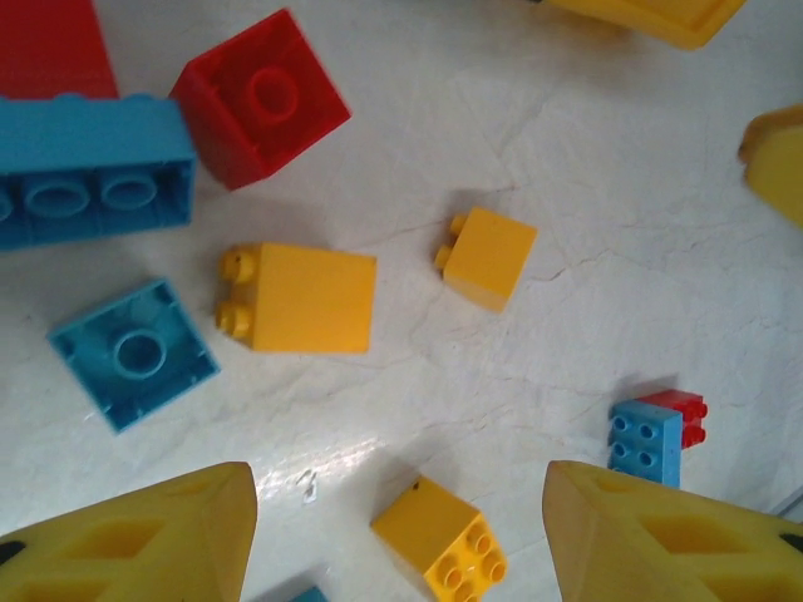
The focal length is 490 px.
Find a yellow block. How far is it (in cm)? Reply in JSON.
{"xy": [299, 300], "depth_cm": 14.6}
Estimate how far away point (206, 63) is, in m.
0.118
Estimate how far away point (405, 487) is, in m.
0.213
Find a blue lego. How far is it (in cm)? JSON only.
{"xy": [134, 351], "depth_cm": 13.5}
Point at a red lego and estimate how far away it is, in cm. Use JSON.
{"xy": [257, 99], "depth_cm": 12.8}
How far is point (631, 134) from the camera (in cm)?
28.2
